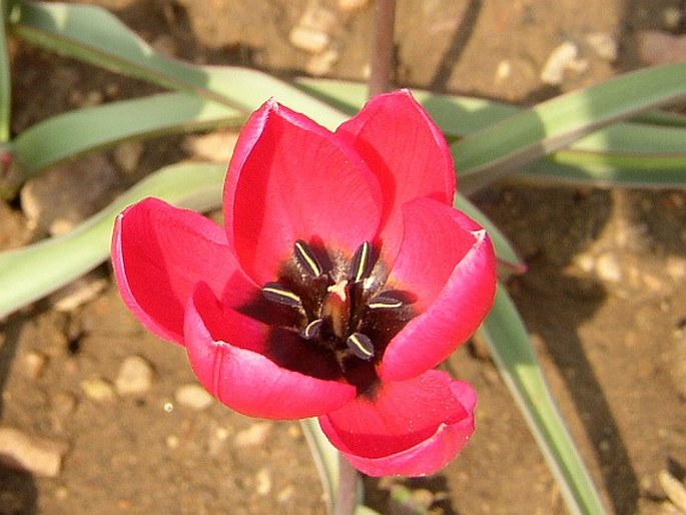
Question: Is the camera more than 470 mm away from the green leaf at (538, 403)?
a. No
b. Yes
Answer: a

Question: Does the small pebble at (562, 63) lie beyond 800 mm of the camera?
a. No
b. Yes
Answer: a

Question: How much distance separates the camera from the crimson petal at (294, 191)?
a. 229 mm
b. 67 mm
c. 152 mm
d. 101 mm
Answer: a

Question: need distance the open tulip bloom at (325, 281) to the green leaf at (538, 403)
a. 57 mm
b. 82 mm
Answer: a

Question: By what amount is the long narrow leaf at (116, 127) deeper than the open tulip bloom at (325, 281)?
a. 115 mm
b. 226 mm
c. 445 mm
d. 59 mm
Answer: d

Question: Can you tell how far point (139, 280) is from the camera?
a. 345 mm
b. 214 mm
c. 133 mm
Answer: b

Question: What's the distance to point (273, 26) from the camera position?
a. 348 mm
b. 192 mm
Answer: a

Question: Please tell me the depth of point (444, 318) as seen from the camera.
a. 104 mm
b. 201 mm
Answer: b

